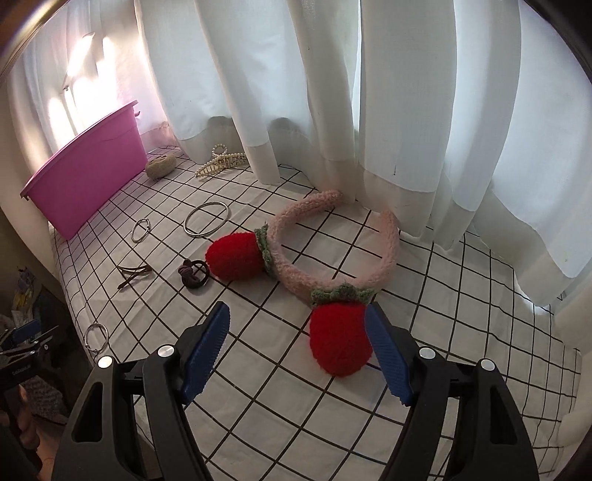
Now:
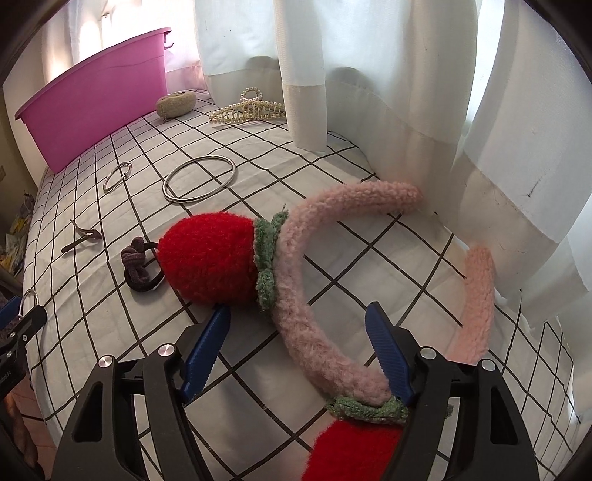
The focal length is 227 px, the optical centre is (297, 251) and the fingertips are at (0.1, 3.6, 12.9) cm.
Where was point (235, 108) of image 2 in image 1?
[212, 163]
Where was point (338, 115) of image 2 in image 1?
[283, 152]
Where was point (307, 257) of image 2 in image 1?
[283, 245]
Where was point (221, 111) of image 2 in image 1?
[202, 168]
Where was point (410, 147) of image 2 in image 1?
[327, 168]
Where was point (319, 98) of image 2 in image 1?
[267, 148]
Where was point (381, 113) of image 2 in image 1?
[308, 147]
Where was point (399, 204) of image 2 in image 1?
[328, 203]
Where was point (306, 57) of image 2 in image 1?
[253, 123]
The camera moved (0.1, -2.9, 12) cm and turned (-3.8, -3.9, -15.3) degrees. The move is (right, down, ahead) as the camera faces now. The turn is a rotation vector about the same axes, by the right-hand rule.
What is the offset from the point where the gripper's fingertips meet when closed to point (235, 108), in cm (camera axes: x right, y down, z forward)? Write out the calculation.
In image 1: (212, 163)
Lens distortion: too large to triangulate
Depth: about 24.5 cm
Right of the camera: about -8.0 cm
Down from the camera: about -18.6 cm
From the fingertips = (right, down, depth) - fingertips = (-8.0, -18.6, 24.5) - (0.1, 3.6, 12.9) = (-8.1, -22.2, 11.6) cm
Between the fingers? no
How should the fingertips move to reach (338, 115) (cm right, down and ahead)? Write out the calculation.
In image 1: (283, 152)
Lens distortion: too large to triangulate
Depth: about 23.2 cm
Right of the camera: about 4.9 cm
Down from the camera: about -16.2 cm
From the fingertips = (right, down, depth) - fingertips = (4.9, -16.2, 23.2) - (0.1, 3.6, 12.9) = (4.8, -19.8, 10.3) cm
Between the fingers? no
